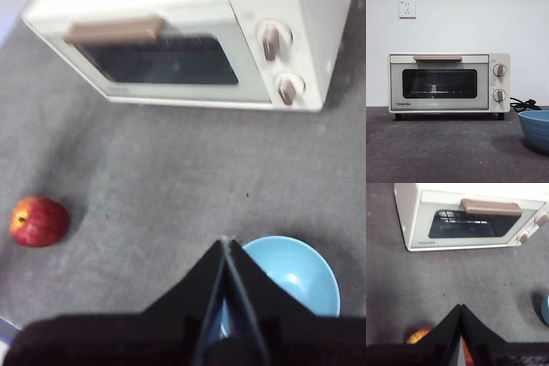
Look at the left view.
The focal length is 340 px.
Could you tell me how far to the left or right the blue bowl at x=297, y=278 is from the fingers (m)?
0.078 m to the right
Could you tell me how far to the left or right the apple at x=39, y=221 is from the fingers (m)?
0.262 m to the left
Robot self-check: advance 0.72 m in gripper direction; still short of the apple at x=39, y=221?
No
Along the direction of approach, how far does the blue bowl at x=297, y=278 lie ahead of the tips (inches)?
7.9 in
